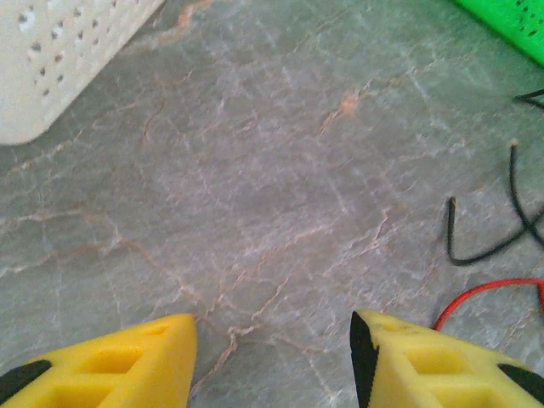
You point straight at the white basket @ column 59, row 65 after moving 86 millimetres to the left and 64 millimetres up.
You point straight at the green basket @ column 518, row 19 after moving 189 millimetres to the right and 89 millimetres up.
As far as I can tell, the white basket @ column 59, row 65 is 134 millimetres from the camera.
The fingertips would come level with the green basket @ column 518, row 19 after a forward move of 227 millimetres.
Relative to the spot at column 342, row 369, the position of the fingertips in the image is higher.
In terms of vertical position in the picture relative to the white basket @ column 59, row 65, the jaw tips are further down.
